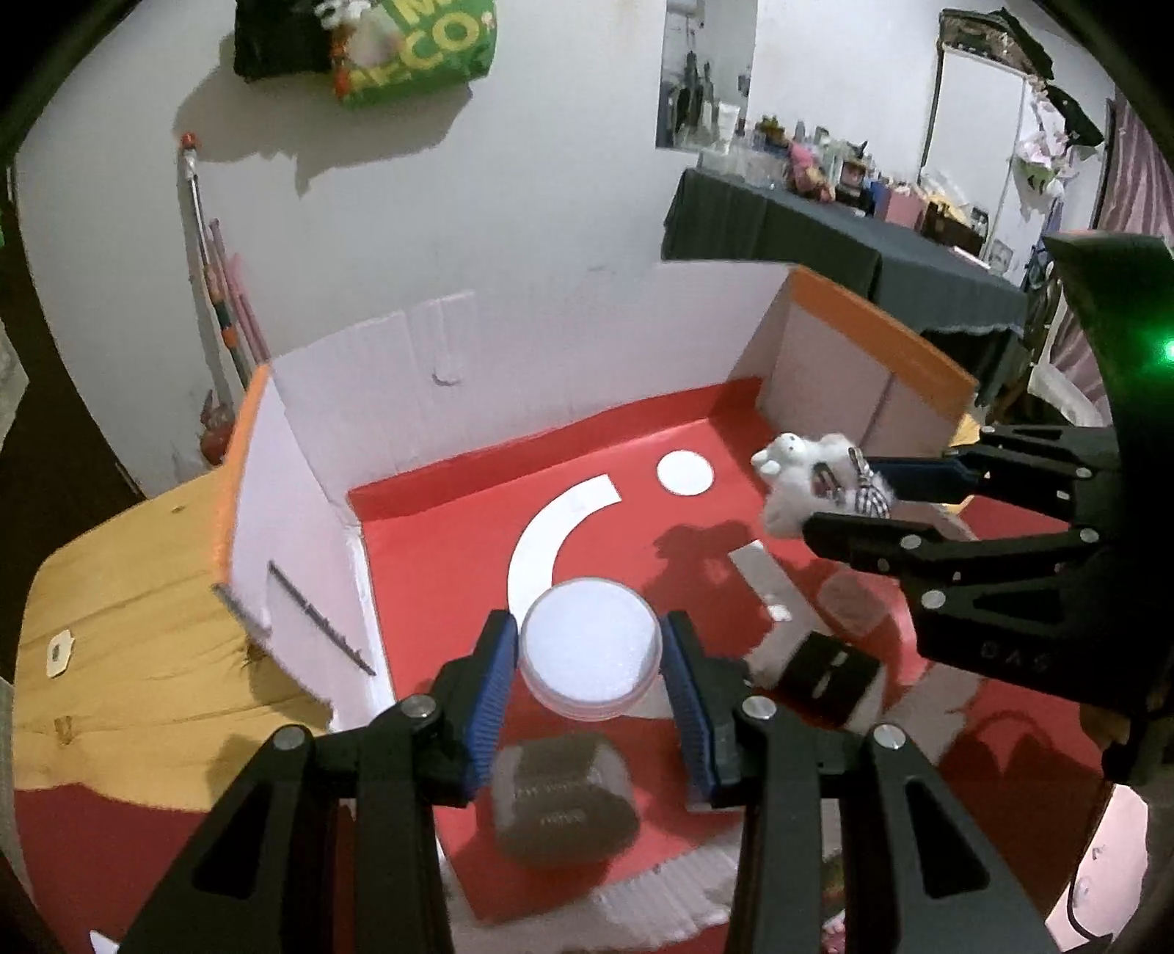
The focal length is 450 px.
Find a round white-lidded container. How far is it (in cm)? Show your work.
Location: (589, 650)
Endpoints: (589, 576), (597, 722)
Apparent size = sqrt((597 - 589)^2 + (722 - 576)^2) = 146 px
Real size ≈ 4.0 cm
Depth = focal length * real size / apparent size = 450 * 4.0 / 146 = 12.3 cm
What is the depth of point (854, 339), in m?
0.196
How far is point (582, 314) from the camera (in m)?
0.196
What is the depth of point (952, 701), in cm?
12.7
